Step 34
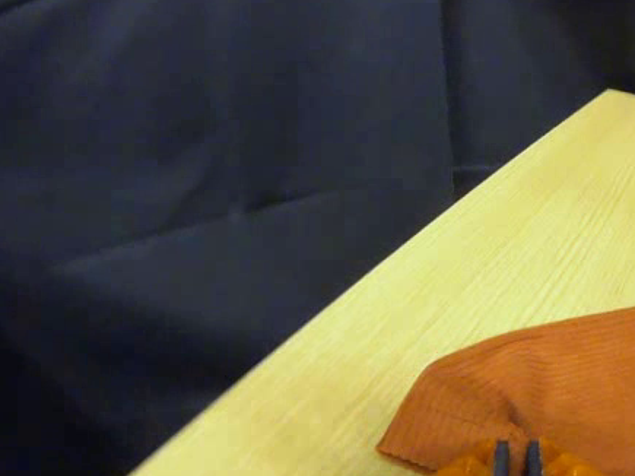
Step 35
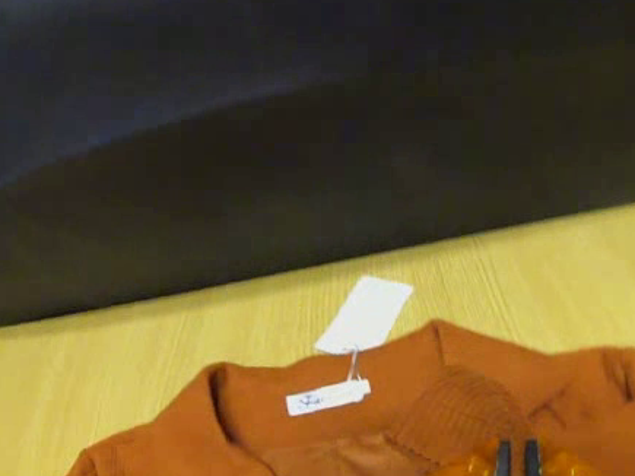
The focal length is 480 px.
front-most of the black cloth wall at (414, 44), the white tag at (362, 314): the black cloth wall
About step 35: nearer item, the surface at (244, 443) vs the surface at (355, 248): the surface at (244, 443)
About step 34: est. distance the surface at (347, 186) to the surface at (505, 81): 9.4 inches
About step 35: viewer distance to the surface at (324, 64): 10.9 inches
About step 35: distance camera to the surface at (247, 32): 10.4 inches
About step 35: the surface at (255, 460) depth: 8.9 inches
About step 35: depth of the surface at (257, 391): 10.7 inches
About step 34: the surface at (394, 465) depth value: 5.6 inches
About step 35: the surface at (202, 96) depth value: 11.4 inches
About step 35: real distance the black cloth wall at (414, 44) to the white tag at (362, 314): 8.0 inches
